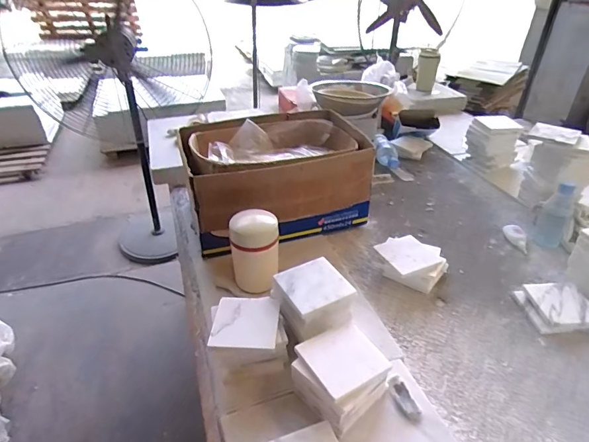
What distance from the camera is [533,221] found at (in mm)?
1012

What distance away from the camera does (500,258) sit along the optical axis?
0.935 m

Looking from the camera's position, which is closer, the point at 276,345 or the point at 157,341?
the point at 276,345

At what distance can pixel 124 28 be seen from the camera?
1.683 metres

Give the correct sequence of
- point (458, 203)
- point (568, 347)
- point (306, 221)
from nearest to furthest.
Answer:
point (568, 347) < point (306, 221) < point (458, 203)

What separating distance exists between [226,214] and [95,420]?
113.9cm

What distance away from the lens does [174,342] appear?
174.8cm

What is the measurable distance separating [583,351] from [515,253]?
0.278 metres

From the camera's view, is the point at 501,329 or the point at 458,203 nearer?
the point at 501,329

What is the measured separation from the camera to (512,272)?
2.920 ft

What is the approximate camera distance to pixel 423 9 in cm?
214.9

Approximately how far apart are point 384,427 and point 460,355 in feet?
0.673

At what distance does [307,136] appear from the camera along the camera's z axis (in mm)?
1098

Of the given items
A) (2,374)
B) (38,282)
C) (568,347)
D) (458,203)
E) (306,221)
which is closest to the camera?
(568,347)

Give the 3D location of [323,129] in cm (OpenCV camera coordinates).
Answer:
(7.8, -24.3, 109.1)

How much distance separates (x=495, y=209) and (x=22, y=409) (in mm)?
1755

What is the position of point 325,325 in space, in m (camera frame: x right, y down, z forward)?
(0.049, 0.167, 0.654)

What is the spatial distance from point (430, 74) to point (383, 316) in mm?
1321

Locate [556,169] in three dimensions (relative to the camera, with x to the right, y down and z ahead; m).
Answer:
(0.625, -0.124, 0.980)

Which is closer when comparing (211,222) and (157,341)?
(211,222)

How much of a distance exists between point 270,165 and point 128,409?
3.968ft

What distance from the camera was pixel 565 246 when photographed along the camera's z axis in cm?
96.3

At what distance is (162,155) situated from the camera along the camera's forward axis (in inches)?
52.98
